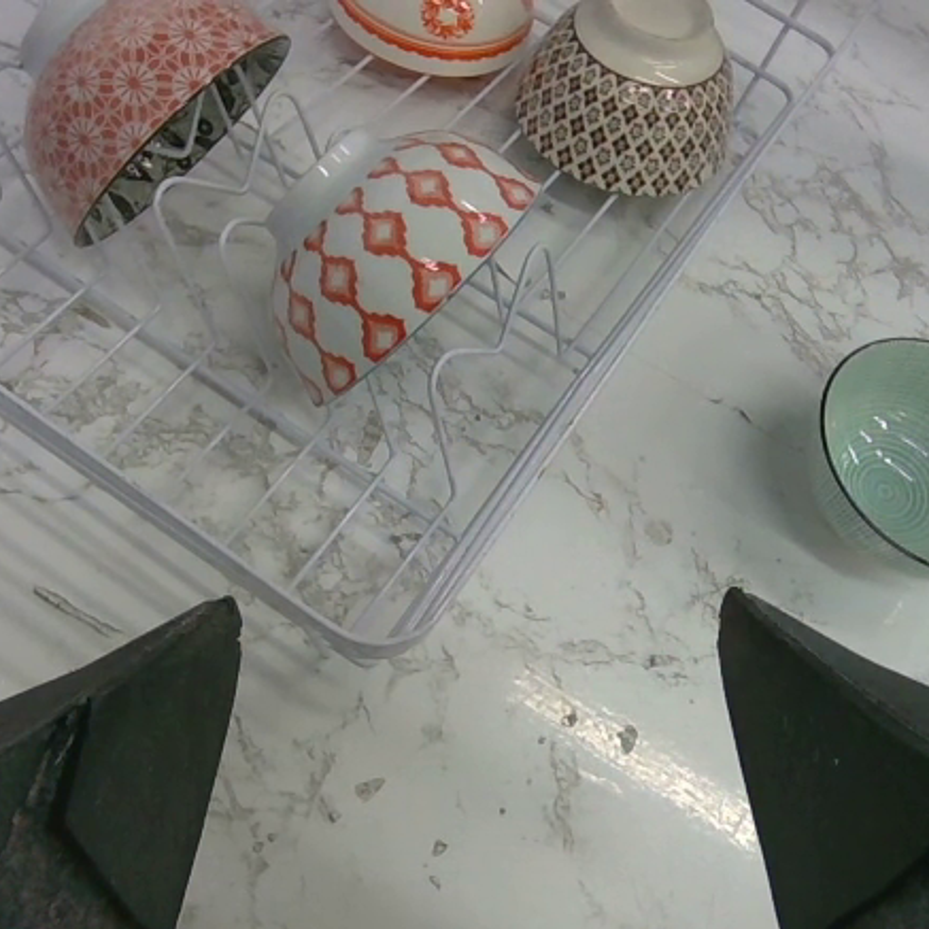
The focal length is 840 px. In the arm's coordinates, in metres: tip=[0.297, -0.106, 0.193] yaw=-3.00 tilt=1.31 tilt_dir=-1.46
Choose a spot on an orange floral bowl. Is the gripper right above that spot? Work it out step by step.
Orange floral bowl: at (141, 79)
Going straight down, the gripper lands at: (423, 765)
Gap right in the picture: about -0.106 m
Gap up in the picture: about 0.200 m
Picture right, in the arm's axes = (cos(yaw), sin(yaw)) = (cos(-3.00), sin(-3.00)) = (-0.990, -0.141)
Picture up, in the arm's axes = (-sin(yaw), cos(yaw)) = (0.141, -0.990)
Move = gap right * picture right + gap up * picture up = -0.106 * (-0.990, -0.141) + 0.200 * (0.141, -0.990) = (0.133, -0.183) m
Goal = tip + move = (0.297, -0.106) + (0.133, -0.183) = (0.430, -0.289) m
Distance to move = sqrt(0.133^2 + (-0.183)^2) = 0.226 m
Lined up (within 0.02 m)? 0.226 >= 0.02, so no
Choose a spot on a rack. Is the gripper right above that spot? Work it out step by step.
Rack: at (353, 511)
Going straight down, the gripper lands at: (423, 765)
Gap right in the picture: about -0.032 m
Gap up in the picture: about 0.103 m
Picture right, in the arm's axes = (cos(yaw), sin(yaw)) = (cos(-3.00), sin(-3.00)) = (-0.990, -0.141)
Picture up, in the arm's axes = (-sin(yaw), cos(yaw)) = (0.141, -0.990)
Move = gap right * picture right + gap up * picture up = -0.032 * (-0.990, -0.141) + 0.103 * (0.141, -0.990) = (0.046, -0.097) m
Goal = tip + move = (0.297, -0.106) + (0.046, -0.097) = (0.343, -0.203) m
Distance to move = sqrt(0.046^2 + (-0.097)^2) = 0.107 m
Lined up (within 0.02 m)? 0.107 >= 0.02, so no
